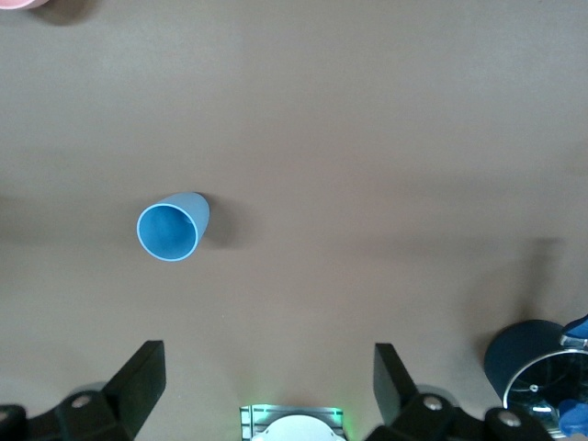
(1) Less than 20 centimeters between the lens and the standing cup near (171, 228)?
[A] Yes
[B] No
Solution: B
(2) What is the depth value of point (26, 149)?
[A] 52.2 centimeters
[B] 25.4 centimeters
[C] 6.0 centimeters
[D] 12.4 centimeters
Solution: A
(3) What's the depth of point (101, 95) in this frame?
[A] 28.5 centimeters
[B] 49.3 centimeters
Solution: B
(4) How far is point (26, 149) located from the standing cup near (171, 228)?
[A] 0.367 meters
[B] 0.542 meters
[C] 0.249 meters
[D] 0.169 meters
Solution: C
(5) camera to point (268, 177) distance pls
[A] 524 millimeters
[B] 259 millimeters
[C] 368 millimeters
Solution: A
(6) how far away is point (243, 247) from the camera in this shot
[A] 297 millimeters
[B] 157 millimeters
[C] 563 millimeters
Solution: C
